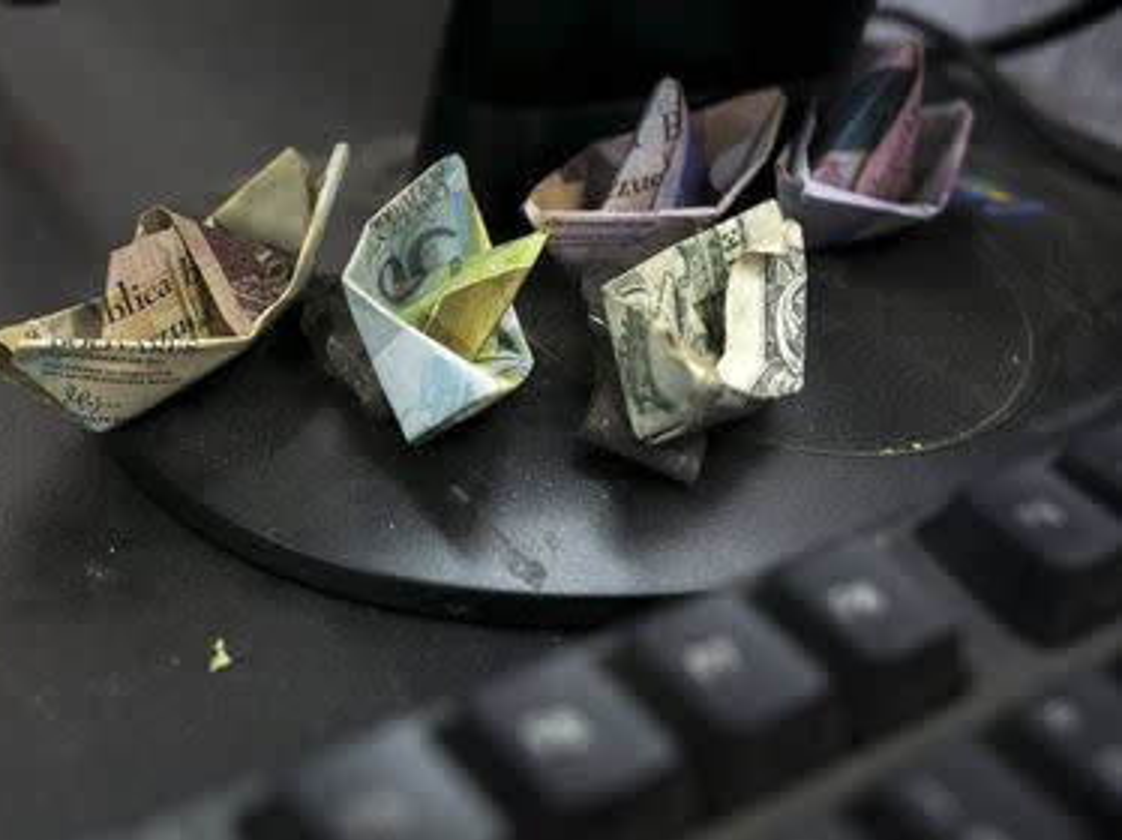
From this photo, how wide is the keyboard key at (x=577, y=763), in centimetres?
~1.9 centimetres

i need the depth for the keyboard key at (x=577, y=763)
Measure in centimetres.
~19.7 centimetres

